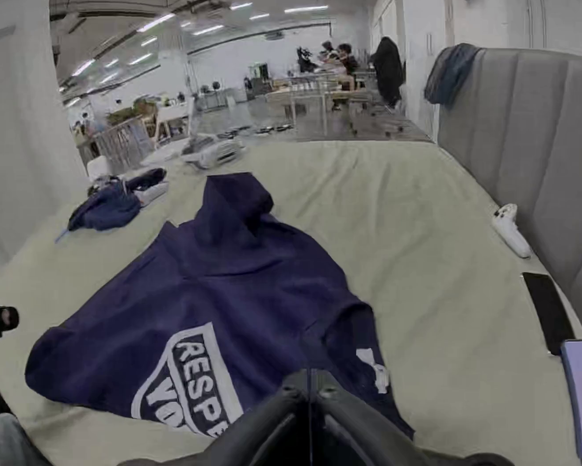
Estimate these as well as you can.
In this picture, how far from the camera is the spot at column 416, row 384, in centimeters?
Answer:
20.4 centimeters.
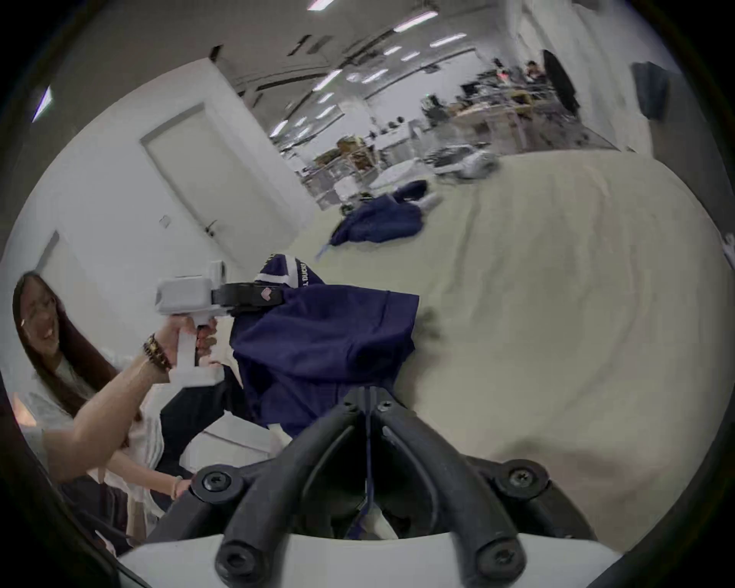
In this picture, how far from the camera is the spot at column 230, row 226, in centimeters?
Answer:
180.0 centimeters.
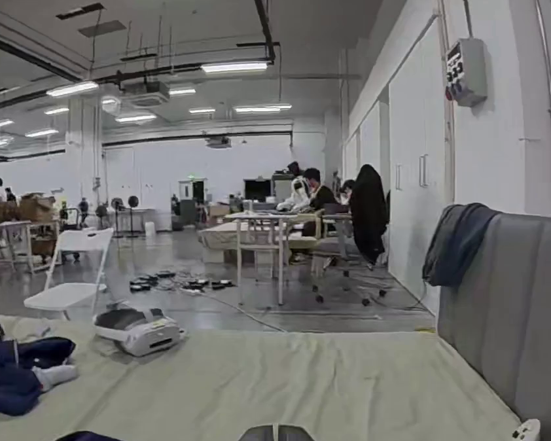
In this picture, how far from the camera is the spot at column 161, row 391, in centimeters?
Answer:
68.9 centimeters.
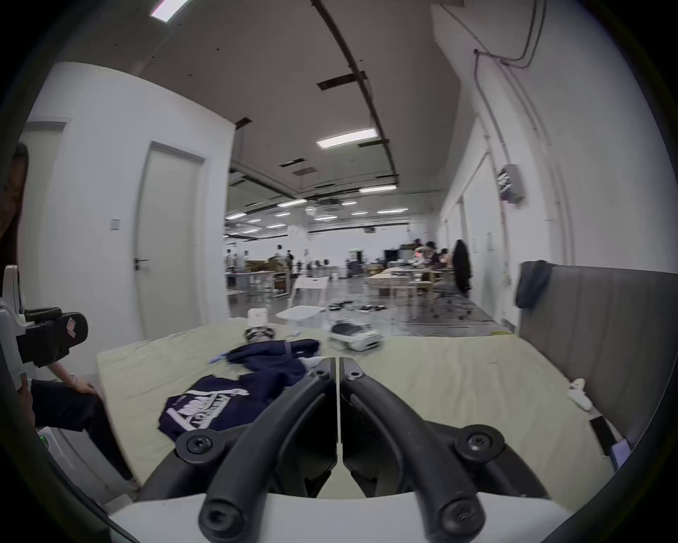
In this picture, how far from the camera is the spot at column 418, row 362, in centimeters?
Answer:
70.3 centimeters.
